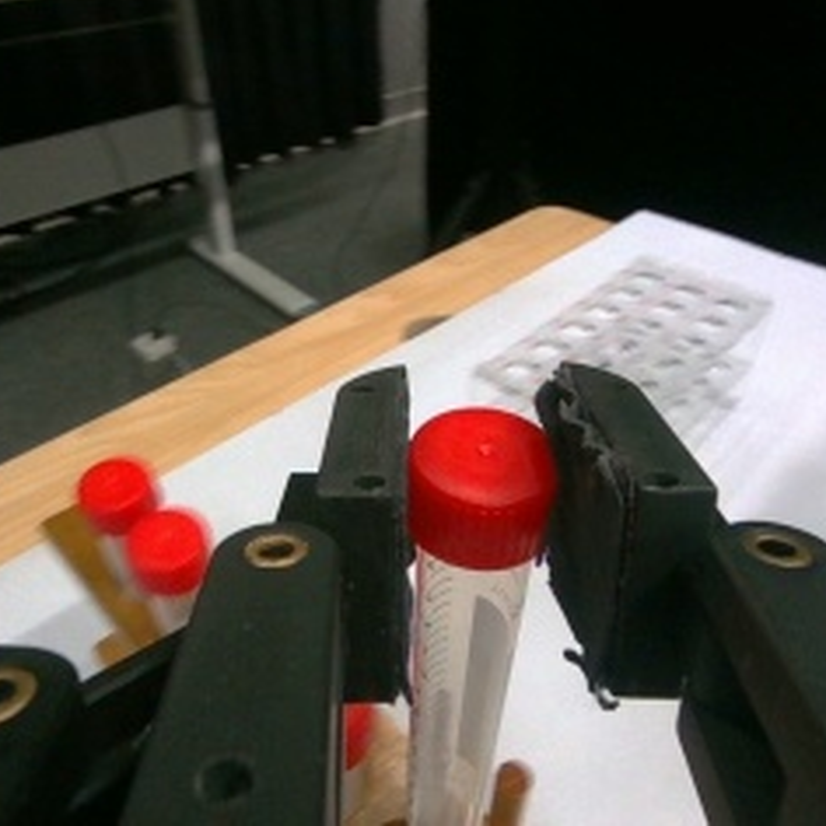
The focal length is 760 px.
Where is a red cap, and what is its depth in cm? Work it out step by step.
Position in the image: (477, 449)
Endpoints: (483, 411), (483, 568)
Size in pixels = 568 - 411 = 157 px
True size ≈ 2.1 cm
Distance from the camera = focal length × true size / size in pixels = 760 × 2.1 / 157 = 10.2 cm
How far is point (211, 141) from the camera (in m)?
1.723
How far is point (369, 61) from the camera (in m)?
2.541
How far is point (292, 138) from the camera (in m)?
2.463
